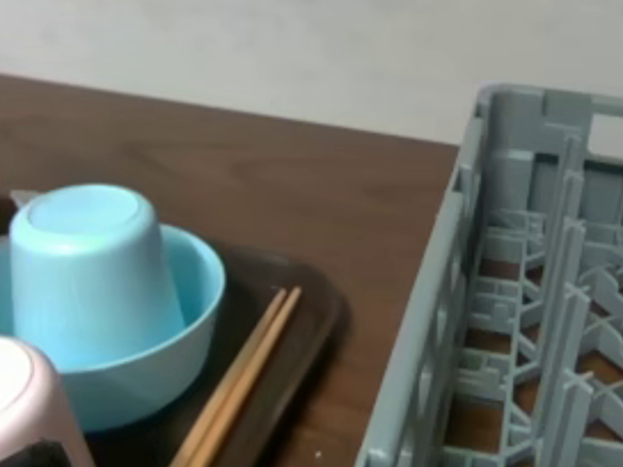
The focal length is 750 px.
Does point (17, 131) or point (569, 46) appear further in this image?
point (17, 131)

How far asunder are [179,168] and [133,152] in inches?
1.83

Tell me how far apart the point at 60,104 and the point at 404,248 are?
0.359 metres

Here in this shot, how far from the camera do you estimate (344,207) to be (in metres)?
0.518

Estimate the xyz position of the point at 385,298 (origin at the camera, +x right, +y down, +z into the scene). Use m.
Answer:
(0.044, 0.037, 0.425)

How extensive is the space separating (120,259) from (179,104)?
1.292 ft

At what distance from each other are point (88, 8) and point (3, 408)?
0.514m

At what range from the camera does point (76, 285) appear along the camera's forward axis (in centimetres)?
30.8

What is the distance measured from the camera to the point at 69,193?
0.336 metres

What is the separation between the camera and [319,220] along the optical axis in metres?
0.502

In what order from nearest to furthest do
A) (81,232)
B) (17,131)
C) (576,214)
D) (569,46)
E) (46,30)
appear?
1. (81,232)
2. (576,214)
3. (569,46)
4. (17,131)
5. (46,30)

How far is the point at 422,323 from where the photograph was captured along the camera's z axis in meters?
0.241

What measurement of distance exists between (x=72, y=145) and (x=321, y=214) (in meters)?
0.214

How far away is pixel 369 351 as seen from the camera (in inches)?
15.13

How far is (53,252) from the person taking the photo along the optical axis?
0.306 metres

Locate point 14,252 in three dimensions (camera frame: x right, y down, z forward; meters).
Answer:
(-0.116, 0.008, 0.318)

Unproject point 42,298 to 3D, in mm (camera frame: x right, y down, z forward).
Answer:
(-104, 26, 313)

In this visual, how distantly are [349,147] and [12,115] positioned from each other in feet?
0.913

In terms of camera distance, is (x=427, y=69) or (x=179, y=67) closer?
(x=427, y=69)

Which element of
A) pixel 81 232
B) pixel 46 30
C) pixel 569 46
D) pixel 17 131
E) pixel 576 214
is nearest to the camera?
pixel 81 232

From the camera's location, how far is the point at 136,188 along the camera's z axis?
1.770 ft

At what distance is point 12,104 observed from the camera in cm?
67.2

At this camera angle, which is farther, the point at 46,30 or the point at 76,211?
the point at 46,30
